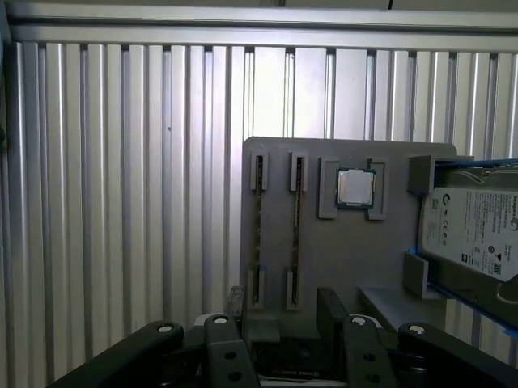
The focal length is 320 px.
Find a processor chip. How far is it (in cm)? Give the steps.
Pixel: (354, 186)
Edge pixels: (355, 169), (355, 208)
Size in pixels = 208 - 169 = 39 px
Physical size: about 3.6 cm
Distance = focal length * physical size / size in pixels = 320 * 3.6 / 39 = 29.5 cm
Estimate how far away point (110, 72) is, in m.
0.30
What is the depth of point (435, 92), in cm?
30.4
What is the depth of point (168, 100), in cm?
30.6
